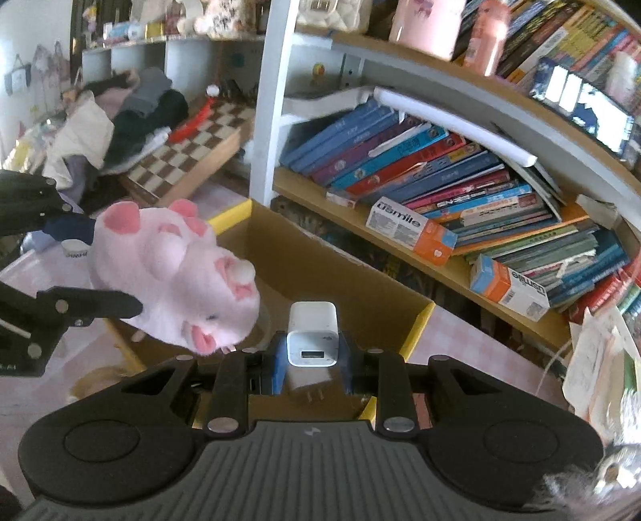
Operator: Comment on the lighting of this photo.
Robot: Fairly bright, soft indoor light.
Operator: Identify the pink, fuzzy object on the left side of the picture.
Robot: It is a pink plush pig toy.
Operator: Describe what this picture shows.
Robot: A gripper holds a small white charger-like block over an open yellow-edged box, with a plush pig on the left and shelves of books and small boxes behind.
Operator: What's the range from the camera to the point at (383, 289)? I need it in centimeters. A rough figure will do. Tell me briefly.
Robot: 29 cm from the camera.
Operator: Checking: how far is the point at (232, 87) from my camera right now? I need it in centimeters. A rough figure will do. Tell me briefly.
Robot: Looks like 62 cm.
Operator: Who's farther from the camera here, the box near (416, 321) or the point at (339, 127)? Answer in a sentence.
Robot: The more distant is the point at (339, 127).
